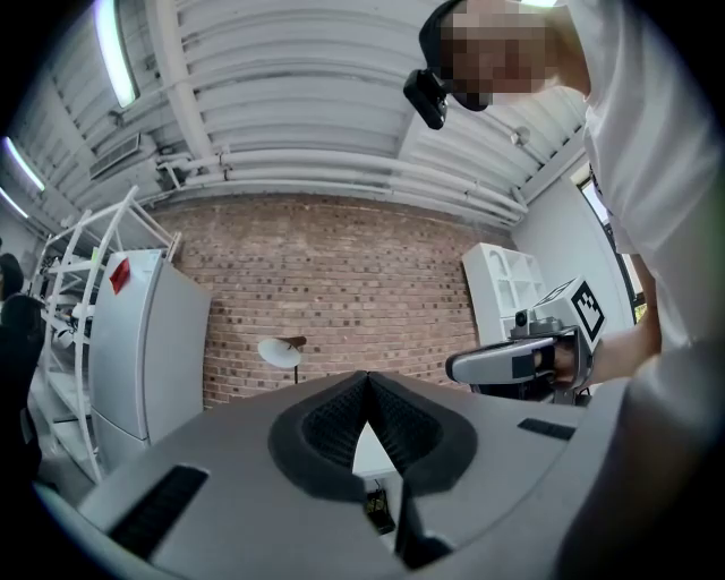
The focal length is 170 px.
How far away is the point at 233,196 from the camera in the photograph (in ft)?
4.34

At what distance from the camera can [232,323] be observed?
3.257 feet

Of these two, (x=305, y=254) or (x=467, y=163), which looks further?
(x=467, y=163)

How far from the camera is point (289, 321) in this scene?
1.08 m

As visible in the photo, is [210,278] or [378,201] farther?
[378,201]

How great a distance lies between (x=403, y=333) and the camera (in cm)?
121.6

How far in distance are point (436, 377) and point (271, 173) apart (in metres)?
2.10

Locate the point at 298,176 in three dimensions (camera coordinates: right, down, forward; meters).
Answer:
(-0.546, -0.950, 1.238)

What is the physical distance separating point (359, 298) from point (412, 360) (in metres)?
0.60

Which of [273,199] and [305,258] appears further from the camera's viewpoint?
[273,199]

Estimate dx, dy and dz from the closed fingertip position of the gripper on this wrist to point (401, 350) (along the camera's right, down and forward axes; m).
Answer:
(0.266, 0.393, 1.061)

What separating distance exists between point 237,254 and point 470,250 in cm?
197.4

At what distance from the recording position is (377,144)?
1.36 meters

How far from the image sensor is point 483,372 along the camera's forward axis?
12.4 cm

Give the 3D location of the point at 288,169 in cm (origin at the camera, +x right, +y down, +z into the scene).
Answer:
(-62.4, -99.5, 118.6)

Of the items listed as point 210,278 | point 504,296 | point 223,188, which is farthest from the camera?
point 223,188

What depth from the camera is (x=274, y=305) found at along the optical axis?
1.10 meters

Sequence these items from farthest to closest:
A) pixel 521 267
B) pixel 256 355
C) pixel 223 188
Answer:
pixel 521 267, pixel 223 188, pixel 256 355

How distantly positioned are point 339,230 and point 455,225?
4.383 feet

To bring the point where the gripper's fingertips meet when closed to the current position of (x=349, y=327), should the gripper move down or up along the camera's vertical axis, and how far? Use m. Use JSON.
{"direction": "down", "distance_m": 0.217}

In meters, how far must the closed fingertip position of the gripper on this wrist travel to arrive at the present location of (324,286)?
1.15

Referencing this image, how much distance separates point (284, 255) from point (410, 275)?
1021mm

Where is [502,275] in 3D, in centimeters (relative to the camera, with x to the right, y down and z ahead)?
(117.7, -10.9, 121.4)

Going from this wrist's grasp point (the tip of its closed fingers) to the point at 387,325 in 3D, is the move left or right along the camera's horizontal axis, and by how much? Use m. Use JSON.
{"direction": "right", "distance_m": 0.170}

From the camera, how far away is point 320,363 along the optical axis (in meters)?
1.04

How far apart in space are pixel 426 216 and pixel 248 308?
6.055 ft

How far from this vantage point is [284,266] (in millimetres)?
1202
